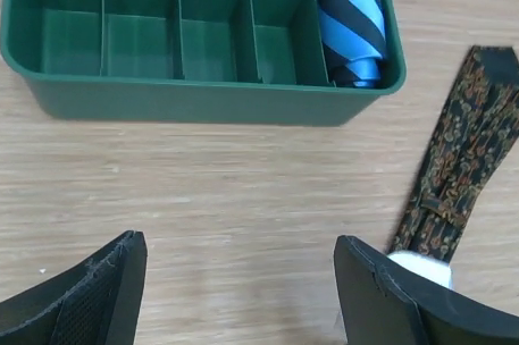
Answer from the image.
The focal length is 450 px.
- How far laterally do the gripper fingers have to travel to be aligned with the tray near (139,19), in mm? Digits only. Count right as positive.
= -97
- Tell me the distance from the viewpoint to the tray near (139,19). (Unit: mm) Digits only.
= 412
